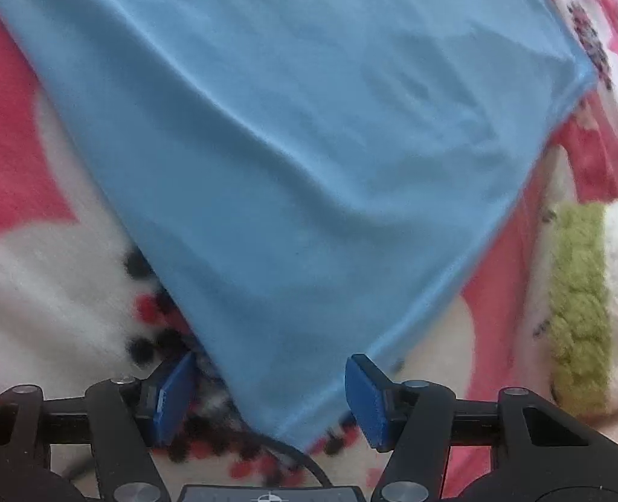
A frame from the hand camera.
which one is more distant point column 353, row 244 or point column 74, row 177
Answer: Point column 353, row 244
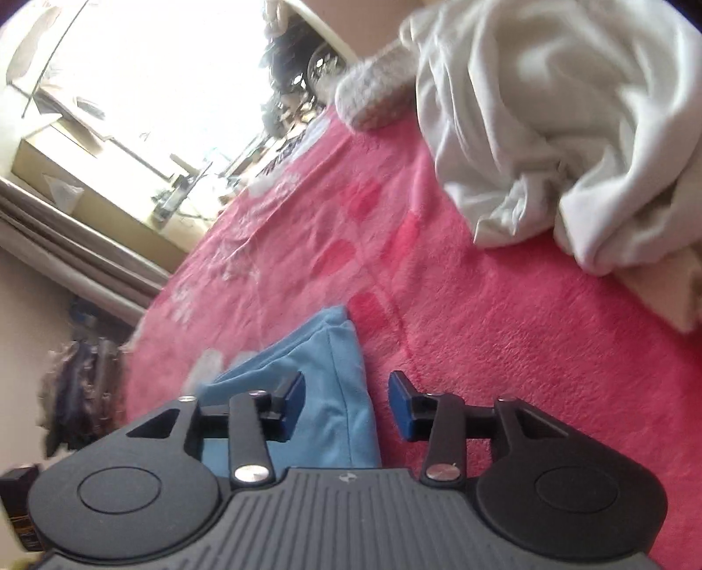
which one is more distant point column 440, row 458 or point column 139, row 91
Answer: Point column 139, row 91
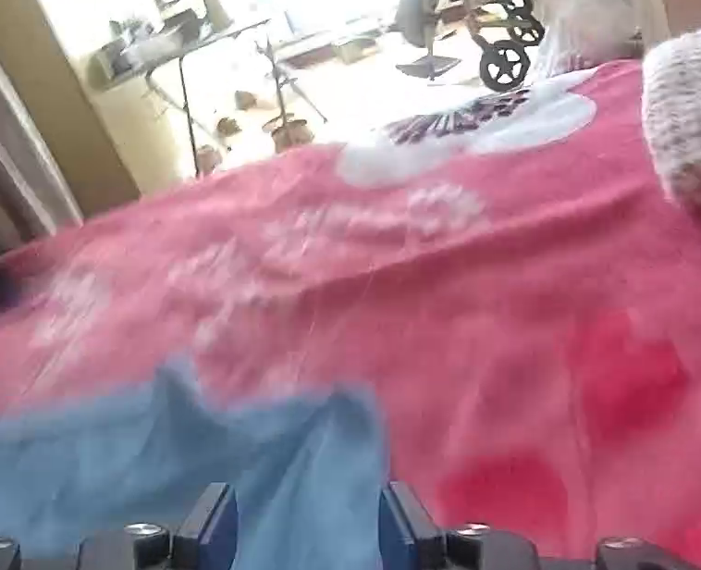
which one is more distant point column 32, row 65 or point column 632, row 177
Answer: Point column 32, row 65
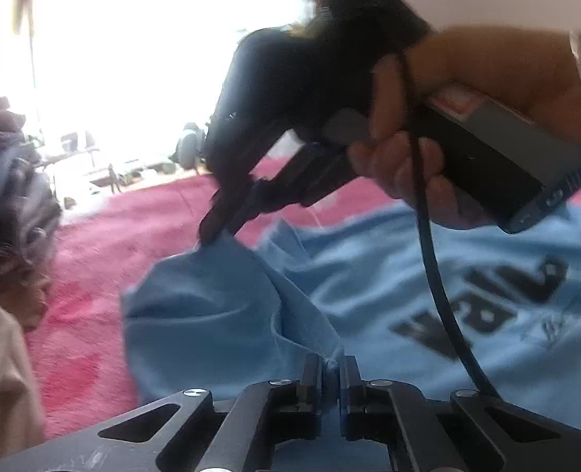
which one is more distant point column 206, row 270 or point column 268, row 124
Answer: Point column 206, row 270
